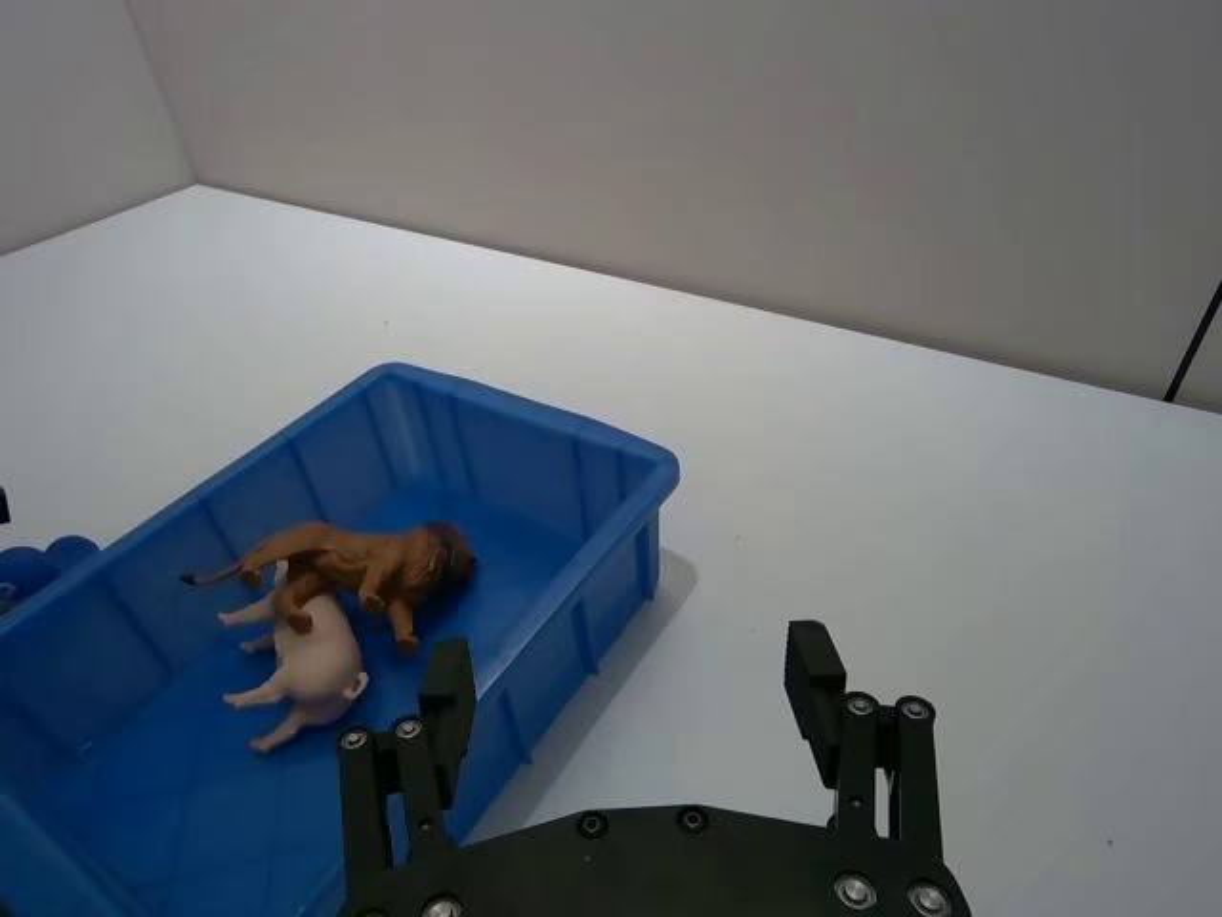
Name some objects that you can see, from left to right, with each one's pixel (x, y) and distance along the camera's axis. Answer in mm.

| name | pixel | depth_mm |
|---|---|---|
| blue round object | [65, 551] | 369 |
| blue plastic bin | [128, 786] | 293 |
| pink toy pig | [319, 669] | 298 |
| brown toy lion | [394, 574] | 318 |

